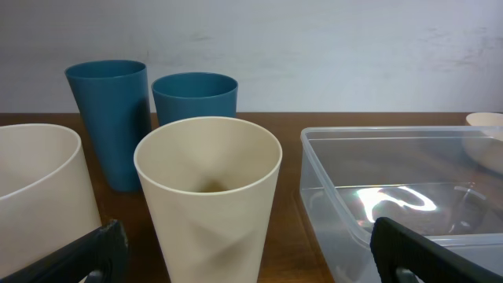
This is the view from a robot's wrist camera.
How far away from the fingertips is the container at <398, 173>?
Answer:
Approximately 36.8 cm.
Horizontal alignment with the blue cup at <108, 86> requires moving which way, left or right?
Answer:
Left.
Find how much the blue cup at <108, 86> is above or below the end effector axis, per the wrist camera.
Answer:
Up: 0.5 cm.
How far does the hand need to go straight ahead to be even with the blue cup at <108, 86>?
Answer:
Approximately 20.7 cm.
